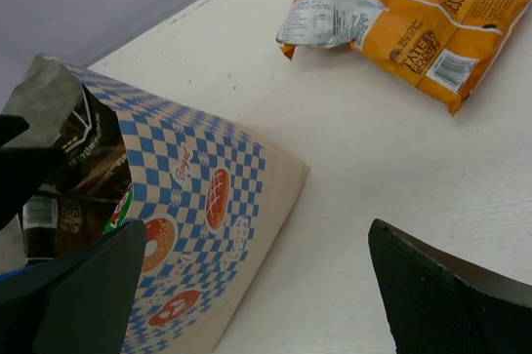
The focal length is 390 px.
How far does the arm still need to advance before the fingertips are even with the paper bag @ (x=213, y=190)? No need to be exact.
4 inches forward.
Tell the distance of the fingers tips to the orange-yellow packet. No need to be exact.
Around 13 inches to the orange-yellow packet.
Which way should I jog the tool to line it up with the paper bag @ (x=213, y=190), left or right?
Left, no doubt.
